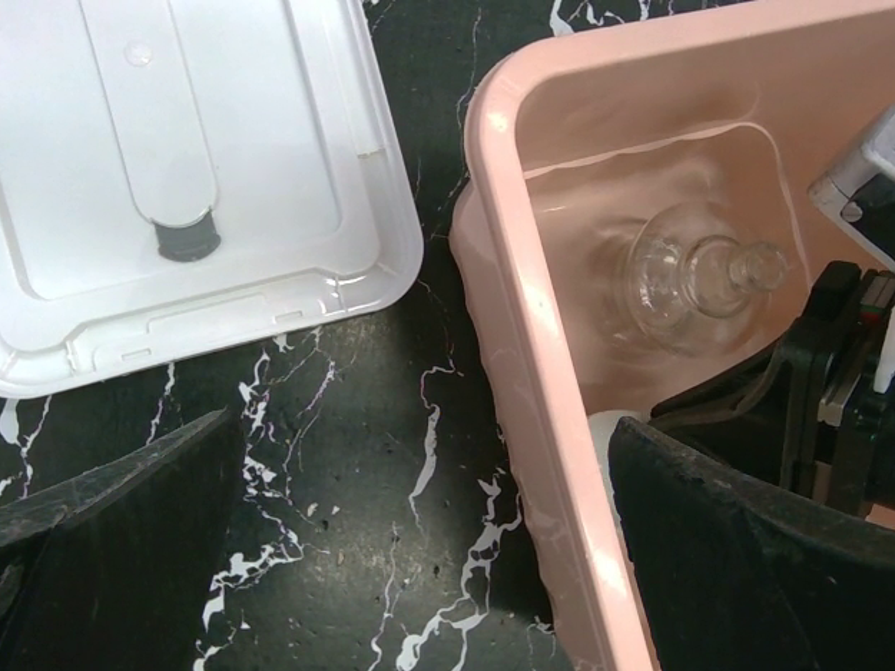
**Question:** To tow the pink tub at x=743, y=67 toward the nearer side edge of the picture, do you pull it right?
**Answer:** yes

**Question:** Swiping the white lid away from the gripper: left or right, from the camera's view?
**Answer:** left

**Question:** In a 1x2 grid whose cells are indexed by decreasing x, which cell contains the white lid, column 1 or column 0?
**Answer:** column 1

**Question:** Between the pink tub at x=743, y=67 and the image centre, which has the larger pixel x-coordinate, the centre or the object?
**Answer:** the object

